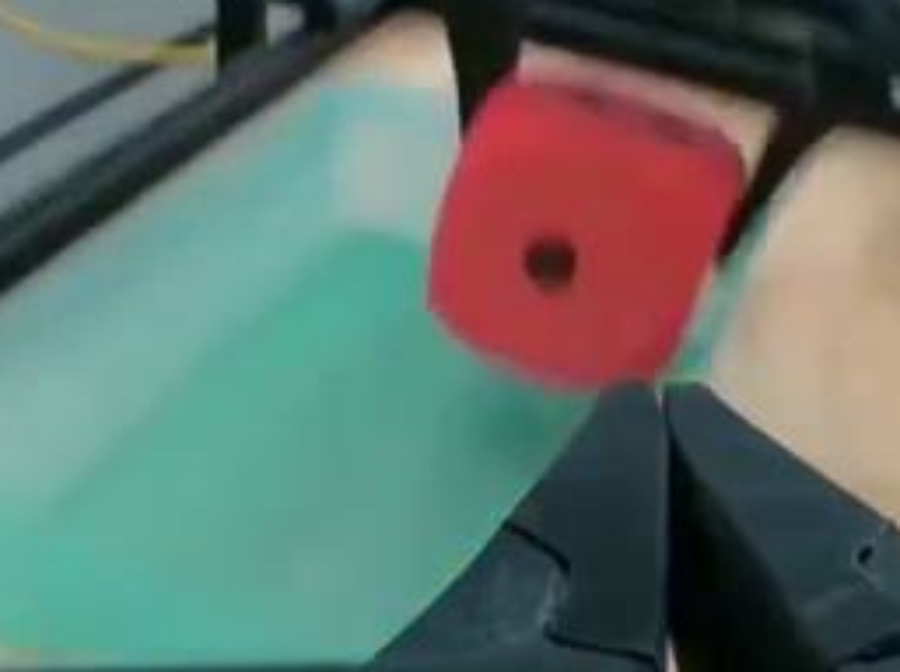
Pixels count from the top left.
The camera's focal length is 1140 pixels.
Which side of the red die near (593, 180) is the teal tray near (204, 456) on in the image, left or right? left
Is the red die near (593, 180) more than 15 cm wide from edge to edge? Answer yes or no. no
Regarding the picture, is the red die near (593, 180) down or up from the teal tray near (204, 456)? up
